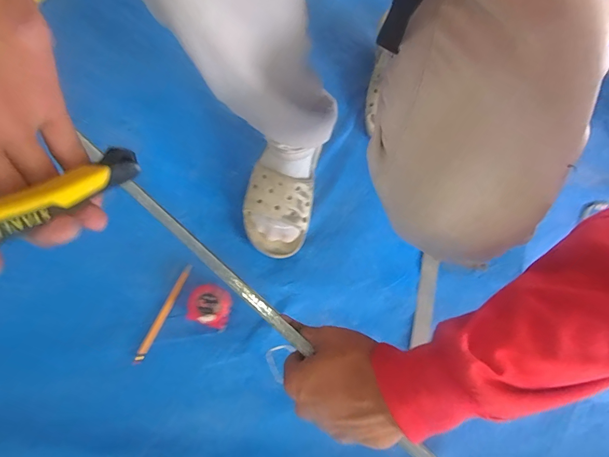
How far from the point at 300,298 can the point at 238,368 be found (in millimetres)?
146

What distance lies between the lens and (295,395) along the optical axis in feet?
0.95

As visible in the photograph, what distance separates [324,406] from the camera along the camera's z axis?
27.5 cm

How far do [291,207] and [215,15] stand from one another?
0.34 metres

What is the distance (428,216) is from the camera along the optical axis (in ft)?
0.89

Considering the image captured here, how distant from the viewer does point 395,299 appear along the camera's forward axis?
0.60 metres

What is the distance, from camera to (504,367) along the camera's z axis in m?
0.23

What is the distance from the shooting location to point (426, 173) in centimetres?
27.3

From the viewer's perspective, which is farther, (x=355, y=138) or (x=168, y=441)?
(x=355, y=138)

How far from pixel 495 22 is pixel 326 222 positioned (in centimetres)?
38.8

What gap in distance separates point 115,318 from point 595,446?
29.60 inches

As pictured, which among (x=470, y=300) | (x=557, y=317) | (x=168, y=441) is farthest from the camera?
(x=470, y=300)

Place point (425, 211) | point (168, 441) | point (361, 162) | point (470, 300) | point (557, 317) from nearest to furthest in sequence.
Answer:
point (557, 317) → point (425, 211) → point (168, 441) → point (470, 300) → point (361, 162)

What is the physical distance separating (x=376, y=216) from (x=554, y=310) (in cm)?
41.5

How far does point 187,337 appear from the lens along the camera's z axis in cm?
56.6

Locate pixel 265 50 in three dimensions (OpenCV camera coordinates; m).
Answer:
(-0.036, -0.159, 0.334)

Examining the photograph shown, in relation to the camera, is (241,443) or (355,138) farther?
(355,138)

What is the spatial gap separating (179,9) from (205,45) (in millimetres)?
40

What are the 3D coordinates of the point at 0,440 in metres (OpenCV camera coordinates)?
(-0.429, 0.300, 0.477)

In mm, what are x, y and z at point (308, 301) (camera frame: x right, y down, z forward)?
(6, 119, 593)

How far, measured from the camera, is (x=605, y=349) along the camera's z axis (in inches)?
8.61

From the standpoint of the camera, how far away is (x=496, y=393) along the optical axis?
0.746 feet

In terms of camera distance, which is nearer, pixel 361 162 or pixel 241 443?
pixel 241 443
